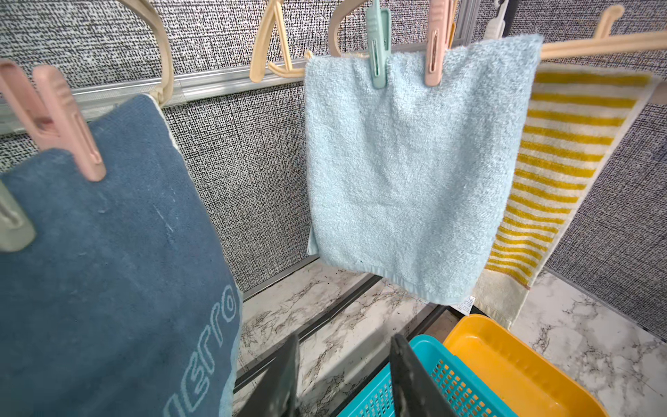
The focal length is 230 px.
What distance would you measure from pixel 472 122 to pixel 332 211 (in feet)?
0.60

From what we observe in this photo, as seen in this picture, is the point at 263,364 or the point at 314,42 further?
the point at 314,42

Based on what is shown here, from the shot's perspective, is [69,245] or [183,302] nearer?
[69,245]

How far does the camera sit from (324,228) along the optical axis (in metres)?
0.32

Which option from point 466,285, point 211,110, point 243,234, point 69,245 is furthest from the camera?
point 243,234

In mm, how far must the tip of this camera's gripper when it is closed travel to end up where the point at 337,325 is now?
484

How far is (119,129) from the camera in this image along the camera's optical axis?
0.557ft

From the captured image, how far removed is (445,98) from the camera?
0.676ft

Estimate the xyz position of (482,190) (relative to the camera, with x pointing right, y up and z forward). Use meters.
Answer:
(0.128, 0.019, 0.211)

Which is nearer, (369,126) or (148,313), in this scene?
(148,313)

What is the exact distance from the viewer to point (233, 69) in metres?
0.40

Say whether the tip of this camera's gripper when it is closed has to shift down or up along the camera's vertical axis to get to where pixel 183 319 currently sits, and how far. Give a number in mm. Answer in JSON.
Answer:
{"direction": "down", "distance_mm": 45}

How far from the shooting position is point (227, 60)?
1.293ft

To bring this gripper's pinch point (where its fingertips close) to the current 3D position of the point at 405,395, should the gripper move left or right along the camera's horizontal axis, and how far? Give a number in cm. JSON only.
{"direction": "right", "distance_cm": 1.9}

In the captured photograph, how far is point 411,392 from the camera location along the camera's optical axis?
65 mm

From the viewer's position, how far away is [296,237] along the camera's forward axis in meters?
0.66

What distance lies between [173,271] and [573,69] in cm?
41.0

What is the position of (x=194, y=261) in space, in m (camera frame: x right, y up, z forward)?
(-0.152, -0.047, 0.241)

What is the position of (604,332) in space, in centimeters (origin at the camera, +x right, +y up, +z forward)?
(59.1, -25.1, 52.0)

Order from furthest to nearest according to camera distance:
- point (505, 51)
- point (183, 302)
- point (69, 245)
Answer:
point (183, 302)
point (505, 51)
point (69, 245)

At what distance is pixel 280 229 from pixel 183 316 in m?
0.40

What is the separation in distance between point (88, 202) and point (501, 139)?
0.30m

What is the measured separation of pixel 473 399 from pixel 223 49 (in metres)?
0.67

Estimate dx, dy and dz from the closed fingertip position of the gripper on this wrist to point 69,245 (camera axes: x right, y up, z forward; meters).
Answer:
(-0.164, 0.032, 0.045)

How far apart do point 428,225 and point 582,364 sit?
0.53 m

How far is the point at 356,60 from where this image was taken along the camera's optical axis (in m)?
0.23

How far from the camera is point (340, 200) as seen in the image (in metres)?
0.30
